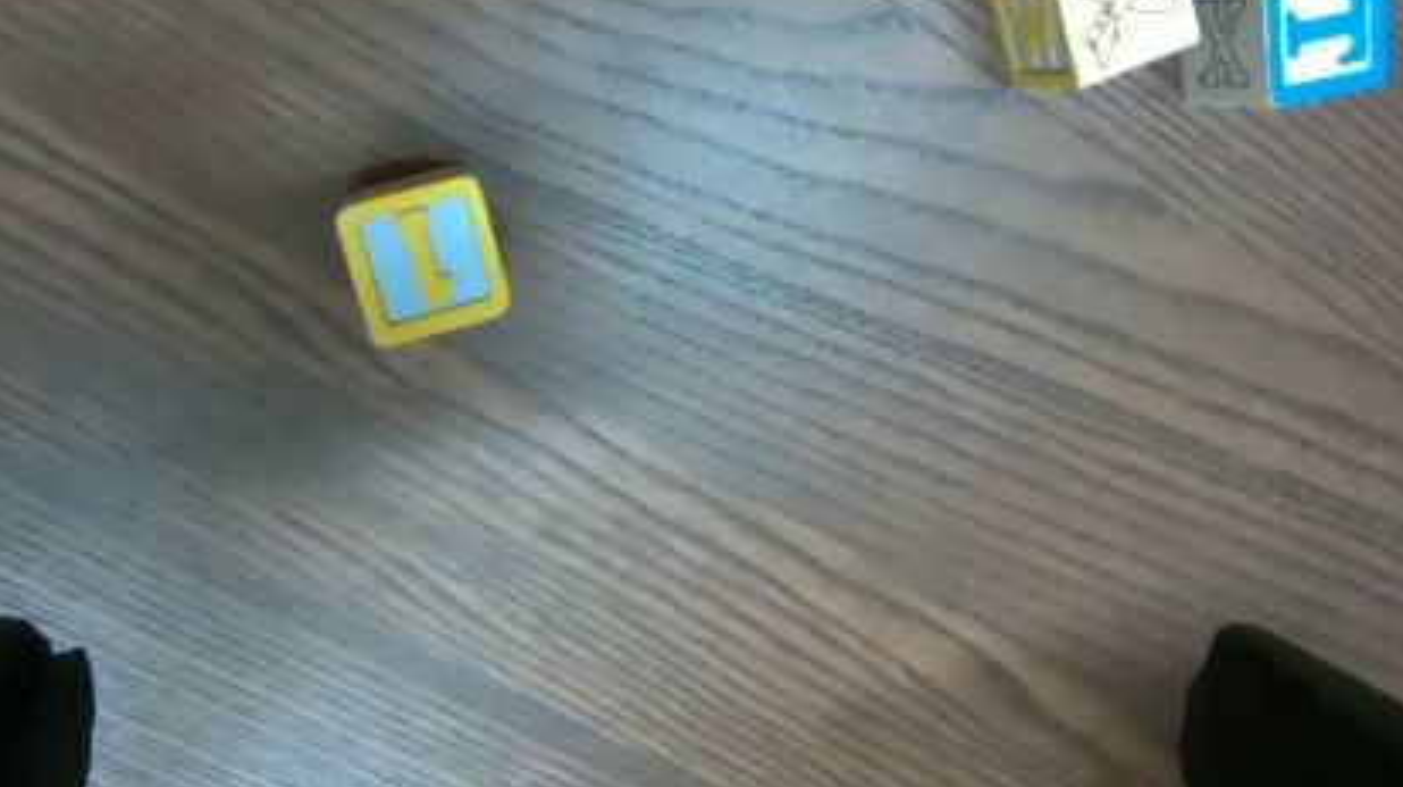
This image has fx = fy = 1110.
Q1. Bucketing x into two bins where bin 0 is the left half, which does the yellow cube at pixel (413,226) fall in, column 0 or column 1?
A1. Column 0.

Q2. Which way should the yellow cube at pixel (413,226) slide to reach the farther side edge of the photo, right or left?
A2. Right.

